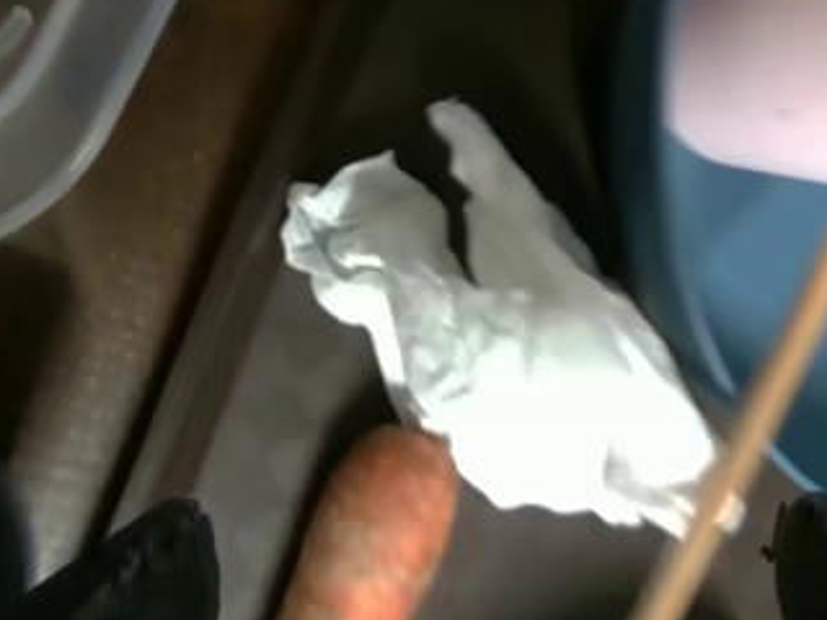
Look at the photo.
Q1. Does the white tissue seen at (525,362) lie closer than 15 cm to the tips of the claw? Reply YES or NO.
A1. YES

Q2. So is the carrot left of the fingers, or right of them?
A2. left

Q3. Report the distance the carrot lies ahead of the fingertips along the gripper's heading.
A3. 4.9 cm

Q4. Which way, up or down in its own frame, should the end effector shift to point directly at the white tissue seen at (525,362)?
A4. down

